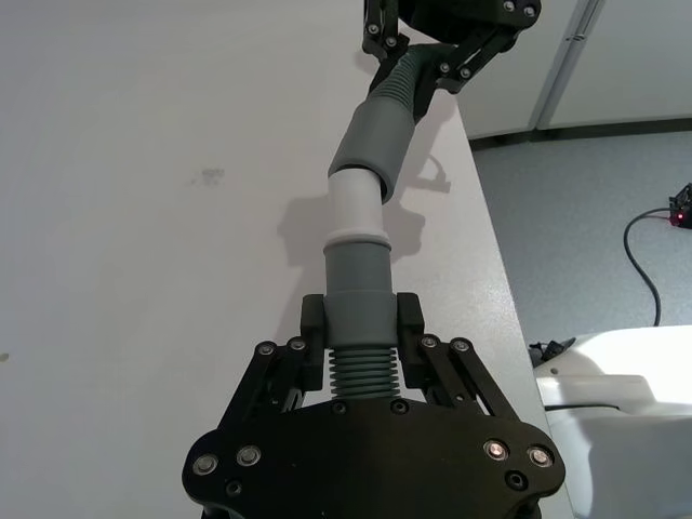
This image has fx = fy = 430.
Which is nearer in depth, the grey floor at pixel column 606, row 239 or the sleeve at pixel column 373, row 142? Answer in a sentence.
Looking at the grey floor at pixel column 606, row 239 and the sleeve at pixel column 373, row 142, what sits nearer the lens is the sleeve.
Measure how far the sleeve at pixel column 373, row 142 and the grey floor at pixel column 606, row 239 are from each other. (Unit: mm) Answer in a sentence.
The Euclidean distance from the sleeve at pixel column 373, row 142 to the grey floor at pixel column 606, row 239 measures 1037 mm.
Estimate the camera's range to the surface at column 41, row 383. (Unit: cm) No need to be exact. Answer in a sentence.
The z-distance from the camera to the surface at column 41, row 383 is 21 cm.
